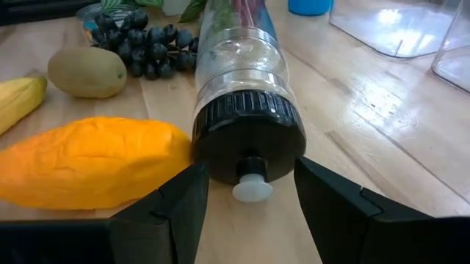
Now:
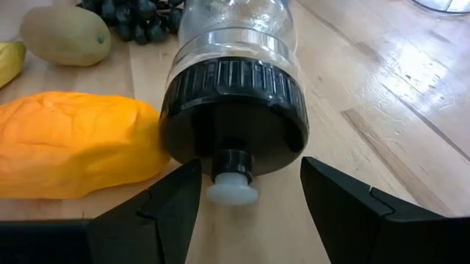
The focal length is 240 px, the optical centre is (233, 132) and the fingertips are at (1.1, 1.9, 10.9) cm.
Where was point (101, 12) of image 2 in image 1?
[118, 53]
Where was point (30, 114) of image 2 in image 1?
[87, 134]
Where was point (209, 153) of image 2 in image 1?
[233, 161]
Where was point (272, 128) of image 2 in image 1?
[280, 140]
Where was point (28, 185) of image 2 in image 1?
[82, 192]
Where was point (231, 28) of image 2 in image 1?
[241, 69]
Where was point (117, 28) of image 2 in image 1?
[130, 66]
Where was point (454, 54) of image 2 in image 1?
[405, 89]
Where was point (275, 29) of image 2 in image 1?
[272, 68]
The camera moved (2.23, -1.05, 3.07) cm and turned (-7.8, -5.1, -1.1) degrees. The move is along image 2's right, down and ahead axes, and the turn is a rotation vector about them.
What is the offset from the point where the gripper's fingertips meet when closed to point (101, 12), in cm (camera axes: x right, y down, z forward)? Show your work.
Match in image 1: (118, 53)
Lens distortion: small
Corrected for the turn = (118, 53) rotated by (7.8, 5.1, 1.1) degrees = (140, 17)
Disparity in x = 140 - 101 = 39 px
Pixels from centre = 140 - 233 = -93 px
Depth = (focal length * move right - pixels from centre * move ahead) / disparity = (240 * 2.23 - (-93) * 3.07) / 39 = (535.2 - (-285.51)) / 39 = 820.71 / 39 = 21.0 cm
Right of the camera ~ -11.6 cm
Down from the camera ~ -10.7 cm
From the fingertips = (right, down, depth) - fingertips = (-11.6, -10.7, 21.0) - (1.1, 1.9, 10.9) = (-12.7, -12.6, 10.1) cm
Would closing now pinch that exact spot? no
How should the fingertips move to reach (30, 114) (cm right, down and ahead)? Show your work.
Match in image 1: (87, 134)
Lens distortion: small
Corrected for the turn = (87, 134) rotated by (7.8, 5.1, 1.1) degrees = (114, 99)
Disparity in x = 114 - 30 = 84 px
Pixels from centre = 114 - 233 = -119 px
Depth = (focal length * move right - pixels from centre * move ahead) / disparity = (240 * 2.23 - (-119) * 3.07) / 84 = (535.2 - (-365.33)) / 84 = 900.53 / 84 = 10.7 cm
Right of the camera = (x - centre x) * depth / focal length = (30 - 233) * 10.7 / 240 = -9.1 cm
Down from the camera = (y - centre y) * depth / focal length = (114 - 132) * 10.7 / 240 = -0.8 cm
From the fingertips = (right, down, depth) - fingertips = (-9.1, -0.8, 10.7) - (1.1, 1.9, 10.9) = (-10.2, -2.7, -0.2) cm
Would closing now pinch that exact spot? no
